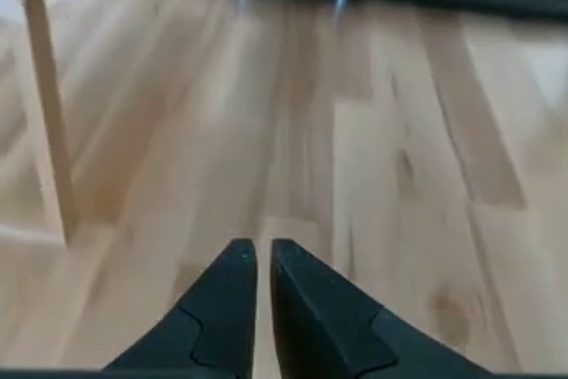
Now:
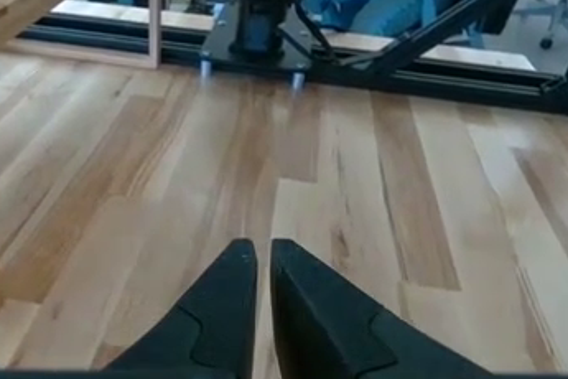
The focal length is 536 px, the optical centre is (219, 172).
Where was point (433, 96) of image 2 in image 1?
[483, 12]
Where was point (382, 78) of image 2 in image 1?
out of view
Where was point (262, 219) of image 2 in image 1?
[323, 143]
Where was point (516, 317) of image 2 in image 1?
out of view
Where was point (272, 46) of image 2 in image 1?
out of view
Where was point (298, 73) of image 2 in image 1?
out of view
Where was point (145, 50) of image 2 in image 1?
out of view
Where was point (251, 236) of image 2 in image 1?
[314, 157]
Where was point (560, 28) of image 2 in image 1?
out of view
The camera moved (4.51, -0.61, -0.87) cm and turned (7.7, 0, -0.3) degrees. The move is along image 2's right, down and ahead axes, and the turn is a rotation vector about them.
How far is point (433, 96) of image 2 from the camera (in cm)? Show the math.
In image 1: (483, 12)
Lens distortion: small
With the camera's turn undone = (483, 12) rotated by (-7.7, 0, 0.3) degrees = (476, 89)
Shift in x = 476 - 433 = 43 px
Pixels from centre = 476 - 219 = 257 px
Depth = (focal length * move right - pixels from centre * move ahead) / shift = (536 * 4.51 - 257 * (-0.87)) / 43 = (2417.36 - (-223.59)) / 43 = 2640.95 / 43 = 61.4 cm
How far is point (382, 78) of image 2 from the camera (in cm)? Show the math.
In image 1: out of view, so can't triangulate
Estimated depth ≈ 60.8 cm
